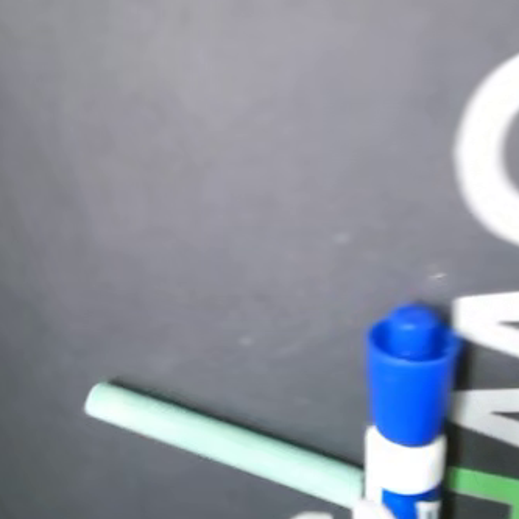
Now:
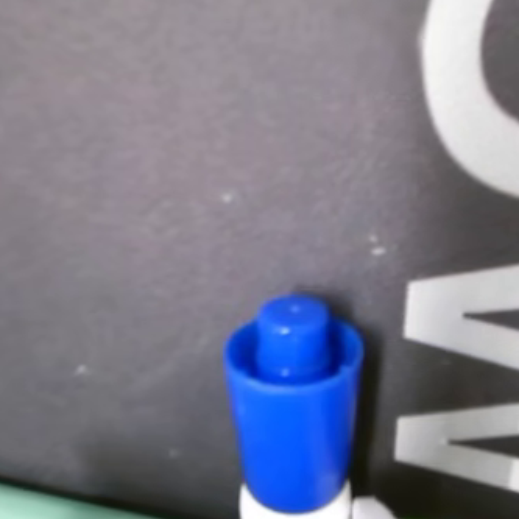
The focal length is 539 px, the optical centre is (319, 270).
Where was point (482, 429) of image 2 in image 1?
[514, 405]
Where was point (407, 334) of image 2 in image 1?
[458, 333]
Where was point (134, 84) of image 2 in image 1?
[290, 173]
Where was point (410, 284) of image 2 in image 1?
[460, 299]
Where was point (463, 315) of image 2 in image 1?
[498, 323]
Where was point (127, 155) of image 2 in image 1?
[284, 212]
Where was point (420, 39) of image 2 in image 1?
[460, 150]
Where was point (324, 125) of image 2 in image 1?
[402, 198]
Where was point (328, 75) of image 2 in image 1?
[404, 170]
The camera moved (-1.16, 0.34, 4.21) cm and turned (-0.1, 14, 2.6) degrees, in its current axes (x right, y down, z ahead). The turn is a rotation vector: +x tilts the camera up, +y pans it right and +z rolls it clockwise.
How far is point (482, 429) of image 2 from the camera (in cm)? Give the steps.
In image 1: (514, 405)
Lens distortion: small
Corrected for the turn = (514, 405) rotated by (0.1, -14, -2.6) degrees = (380, 391)
Shift in x = 380 - 482 = -102 px
Pixels from centre = 380 - 319 = 61 px
Depth = (focal length * move right - pixels from centre * move ahead) / shift = (539 * (-1.16) - 61 * 4.21) / (-102) = (-625.24 - 256.81) / (-102) = -882.05 / (-102) = 8.6 cm
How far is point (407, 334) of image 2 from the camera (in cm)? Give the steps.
In image 1: (458, 333)
Lens distortion: small
Corrected for the turn = (458, 333) rotated by (0.1, -14, -2.6) degrees = (326, 327)
Shift in x = 326 - 407 = -81 px
Pixels from centre = 326 - 319 = 7 px
Depth = (focal length * move right - pixels from centre * move ahead) / shift = (539 * (-1.16) - 7 * 4.21) / (-81) = (-625.24 - 29.47) / (-81) = -654.71 / (-81) = 8.1 cm
